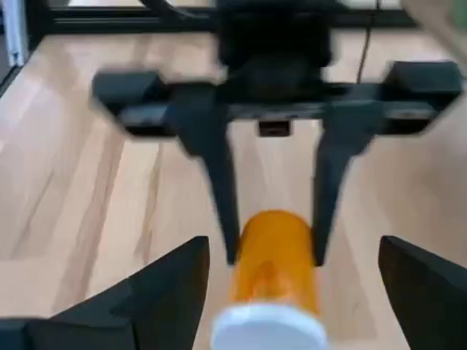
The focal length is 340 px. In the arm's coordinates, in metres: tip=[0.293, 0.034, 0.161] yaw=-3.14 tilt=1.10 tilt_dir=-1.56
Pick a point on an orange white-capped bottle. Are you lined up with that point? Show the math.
Orange white-capped bottle: at (270, 342)
Where the gripper would land, going straight down: (287, 296)
Offset right in the image ≈ -0.007 m
Offset up in the image ≈ -0.015 m
Image right, in the arm's axes = (cos(yaw), sin(yaw)) = (cos(-3.14), sin(-3.14)) = (-1.000, -0.002)
Image up, in the arm's axes = (-sin(yaw), cos(yaw)) = (0.002, -1.000)
Move = offset right · image right + offset up · image up = -0.007 · (-1.000, -0.002) + (-0.015) · (0.002, -1.000) = (0.007, 0.015) m
Target = tip + move = (0.293, 0.034) + (0.007, 0.015) = (0.300, 0.049) m
Distance to move = √(0.007² + 0.015²) = 0.017 m
Lined up (within 0.02 m)? 0.017 < 0.02, so yes
